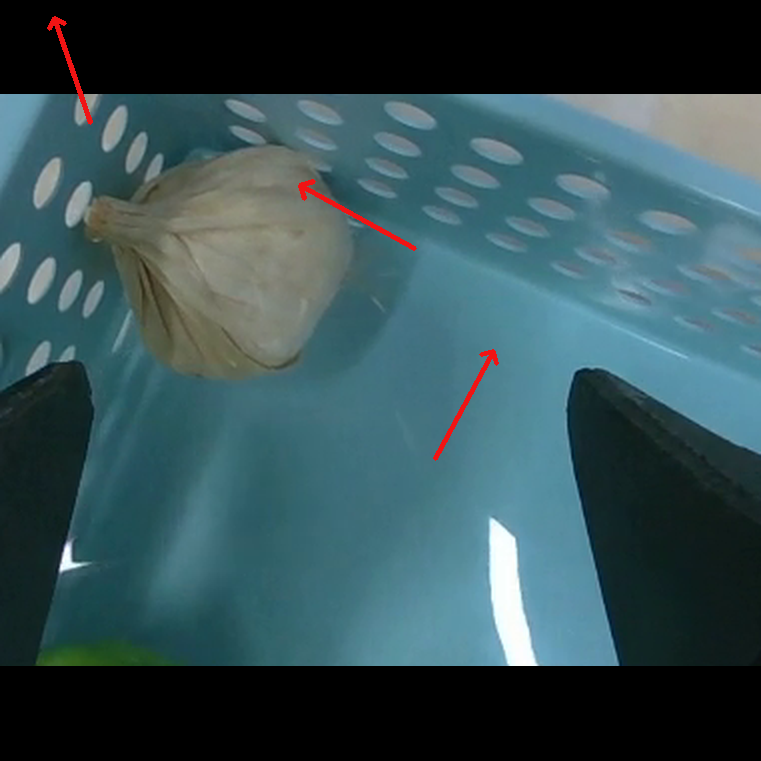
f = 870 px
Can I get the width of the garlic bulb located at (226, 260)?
around 45 mm
